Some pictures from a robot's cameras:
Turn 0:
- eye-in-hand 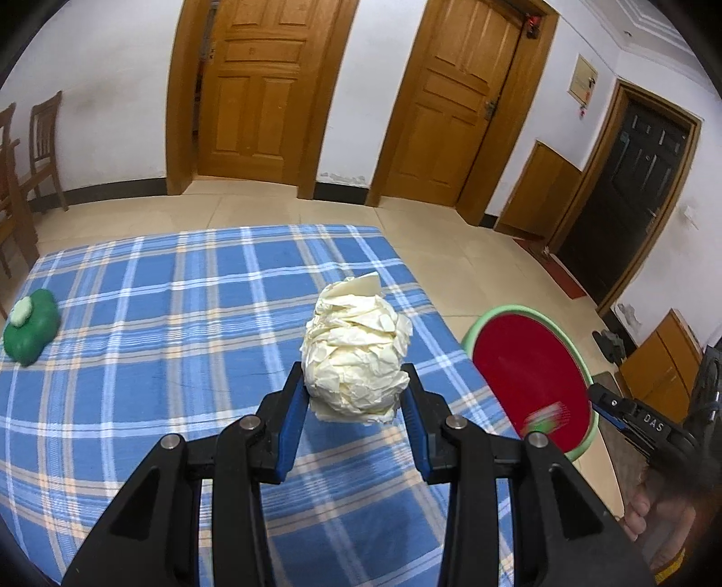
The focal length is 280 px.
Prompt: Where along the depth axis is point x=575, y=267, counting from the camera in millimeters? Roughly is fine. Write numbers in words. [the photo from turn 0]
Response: two thousand fifty-eight millimetres

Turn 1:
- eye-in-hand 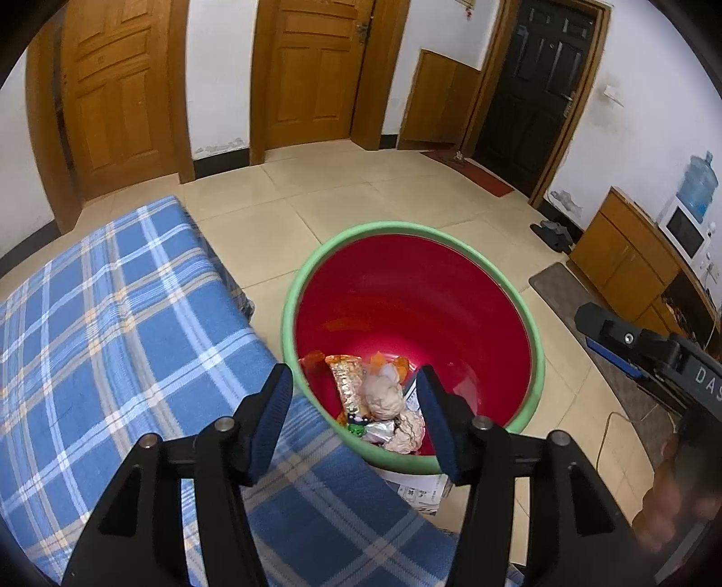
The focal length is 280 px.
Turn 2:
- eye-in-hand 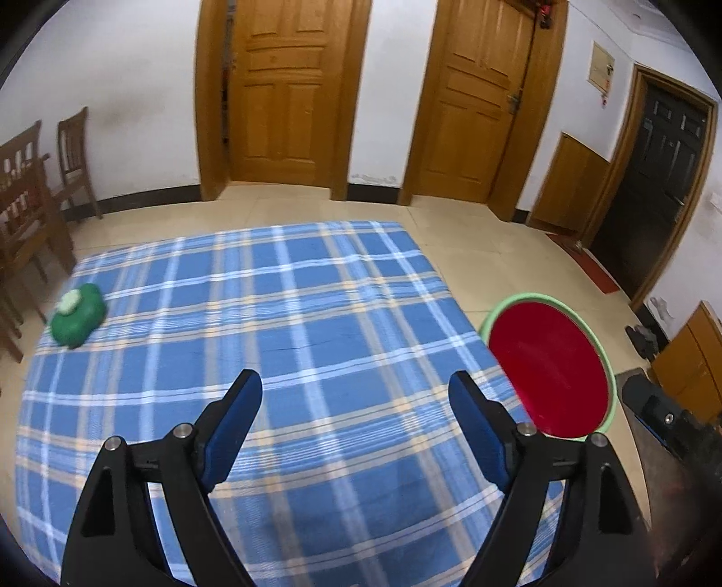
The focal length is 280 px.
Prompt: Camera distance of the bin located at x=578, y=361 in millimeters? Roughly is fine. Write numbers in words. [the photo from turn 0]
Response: three hundred thirty-one millimetres

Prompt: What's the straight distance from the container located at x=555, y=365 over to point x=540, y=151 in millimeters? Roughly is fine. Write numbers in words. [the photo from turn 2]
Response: one thousand nine hundred thirty-two millimetres

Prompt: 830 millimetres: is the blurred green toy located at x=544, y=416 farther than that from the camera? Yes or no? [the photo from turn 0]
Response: no

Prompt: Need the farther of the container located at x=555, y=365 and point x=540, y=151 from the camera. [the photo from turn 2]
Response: point x=540, y=151

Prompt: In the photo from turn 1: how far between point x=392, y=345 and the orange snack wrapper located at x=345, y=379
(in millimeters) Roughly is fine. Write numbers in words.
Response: one hundred fourteen millimetres

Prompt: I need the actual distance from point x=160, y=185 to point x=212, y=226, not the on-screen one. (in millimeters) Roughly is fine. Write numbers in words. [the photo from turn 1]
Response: six hundred eighty-three millimetres

